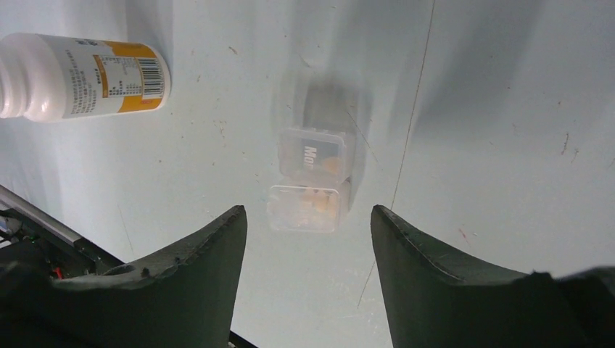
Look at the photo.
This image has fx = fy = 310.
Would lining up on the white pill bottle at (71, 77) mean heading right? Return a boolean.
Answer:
False
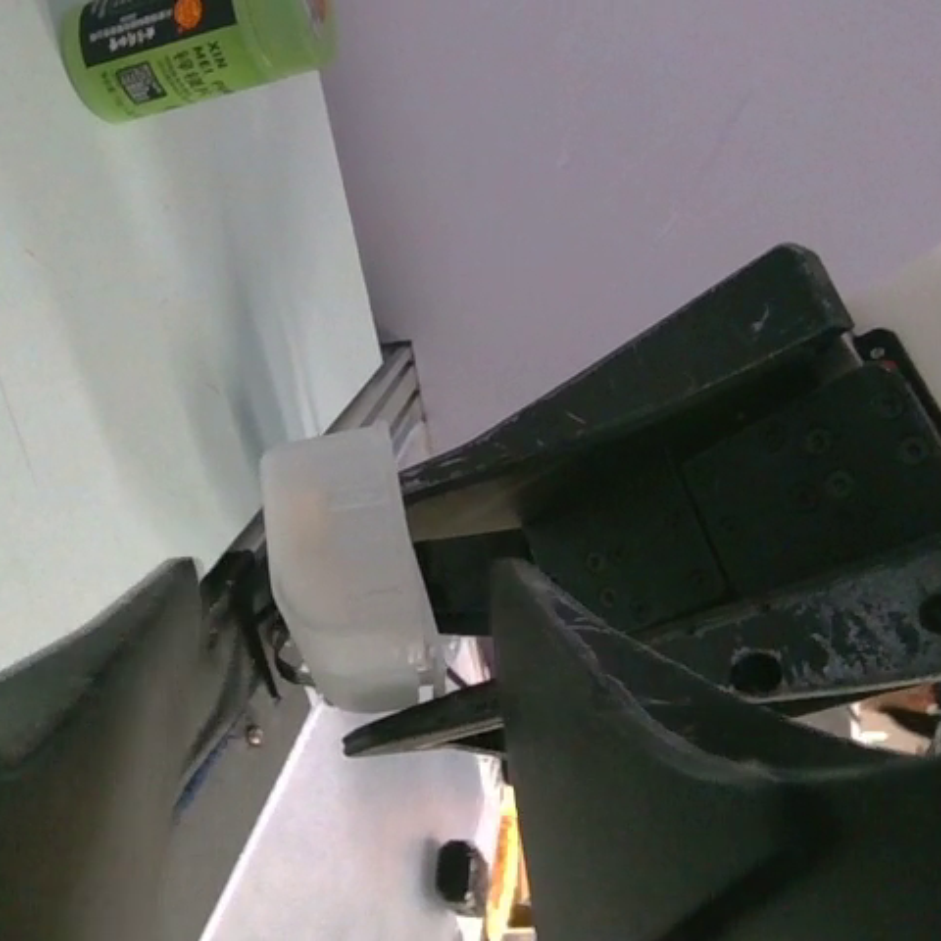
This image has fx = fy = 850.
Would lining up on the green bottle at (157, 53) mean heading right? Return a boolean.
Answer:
False
